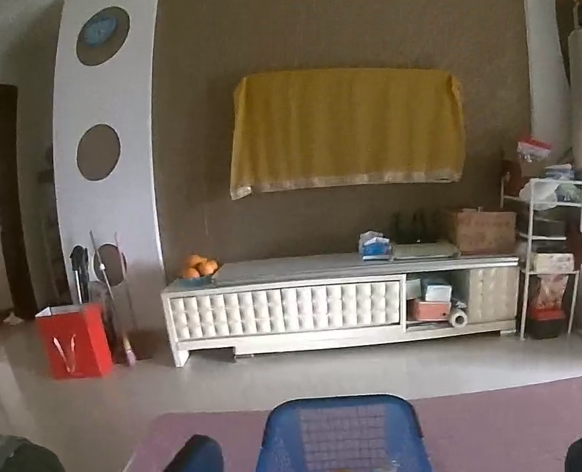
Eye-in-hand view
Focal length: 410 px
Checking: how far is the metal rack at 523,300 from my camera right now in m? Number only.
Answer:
1.73
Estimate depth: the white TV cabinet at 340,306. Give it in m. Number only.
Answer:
1.82
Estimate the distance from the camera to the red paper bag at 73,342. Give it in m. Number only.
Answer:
1.82
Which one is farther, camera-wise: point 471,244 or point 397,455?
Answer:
point 471,244
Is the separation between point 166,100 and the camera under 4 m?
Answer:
Yes.
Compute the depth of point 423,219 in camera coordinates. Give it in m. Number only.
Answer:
2.03
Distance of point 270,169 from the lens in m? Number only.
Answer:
2.01
